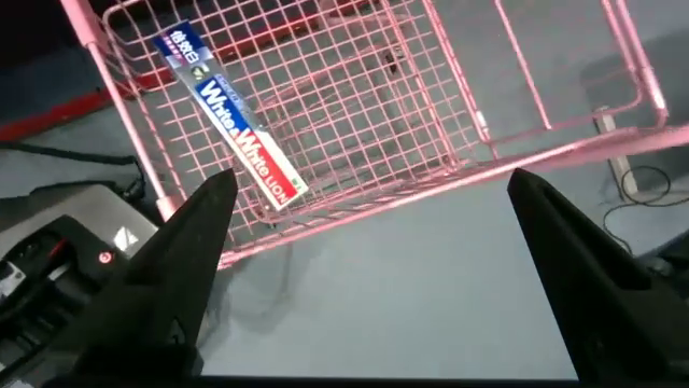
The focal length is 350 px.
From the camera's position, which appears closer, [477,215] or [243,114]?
[243,114]

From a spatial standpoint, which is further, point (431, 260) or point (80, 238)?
point (431, 260)

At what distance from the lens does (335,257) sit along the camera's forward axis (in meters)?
1.060

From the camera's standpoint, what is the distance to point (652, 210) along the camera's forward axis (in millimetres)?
1164

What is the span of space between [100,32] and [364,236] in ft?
2.726

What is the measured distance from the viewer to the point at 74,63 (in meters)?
0.909

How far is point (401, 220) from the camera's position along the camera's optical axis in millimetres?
1078

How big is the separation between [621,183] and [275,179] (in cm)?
122.8

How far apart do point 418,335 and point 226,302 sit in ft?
1.938

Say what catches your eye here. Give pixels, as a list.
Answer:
- cart (432, 184)

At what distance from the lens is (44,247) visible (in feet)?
2.680

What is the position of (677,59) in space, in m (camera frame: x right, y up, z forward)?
(1.133, 0.457, 1.179)

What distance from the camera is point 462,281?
3.608 feet

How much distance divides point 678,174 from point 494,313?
76.9 centimetres

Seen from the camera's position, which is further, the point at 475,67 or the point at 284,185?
the point at 475,67

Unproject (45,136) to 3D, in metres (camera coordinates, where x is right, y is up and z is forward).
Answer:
(-0.831, 0.169, 1.001)

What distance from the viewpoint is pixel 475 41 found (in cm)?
111.0

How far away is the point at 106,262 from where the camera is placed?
804mm
